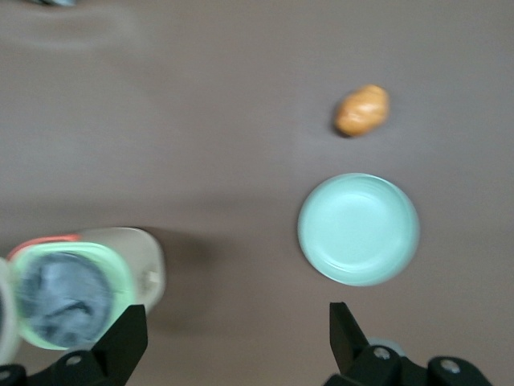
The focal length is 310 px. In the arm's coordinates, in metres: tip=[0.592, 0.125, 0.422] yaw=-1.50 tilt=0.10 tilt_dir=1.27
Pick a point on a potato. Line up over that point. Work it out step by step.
Potato: pixel (363, 112)
Spot straight below the gripper: (277, 200)
Offset right in the picture: about 0.144 m
Offset up in the picture: about 0.148 m
Picture right, in the arm's axes = (cos(yaw), sin(yaw)) = (cos(-1.50), sin(-1.50)) = (0.071, -0.997)
Picture up, in the arm's axes = (-sin(yaw), cos(yaw)) = (0.997, 0.071)
Move = offset right * picture right + offset up * picture up = 0.144 * (0.071, -0.997) + 0.148 * (0.997, 0.071) = (0.158, -0.133) m
Goal = tip + move = (0.592, 0.125) + (0.158, -0.133) = (0.750, -0.008) m
Length of the move = sqrt(0.158^2 + (-0.133)^2) = 0.207 m
Lined up to begin with (within 0.02 m)? 0.207 >= 0.02, so no
